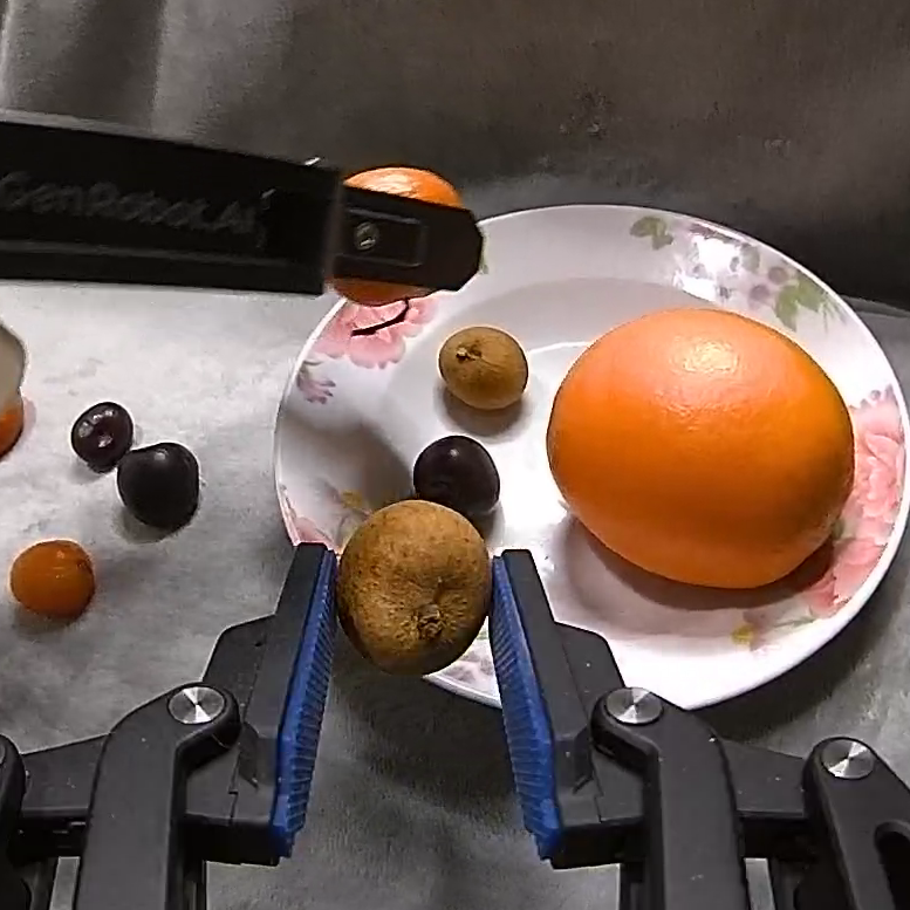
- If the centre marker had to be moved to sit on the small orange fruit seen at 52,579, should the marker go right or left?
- left
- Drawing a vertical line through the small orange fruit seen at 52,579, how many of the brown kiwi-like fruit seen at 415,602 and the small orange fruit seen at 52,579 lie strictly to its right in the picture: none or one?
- one
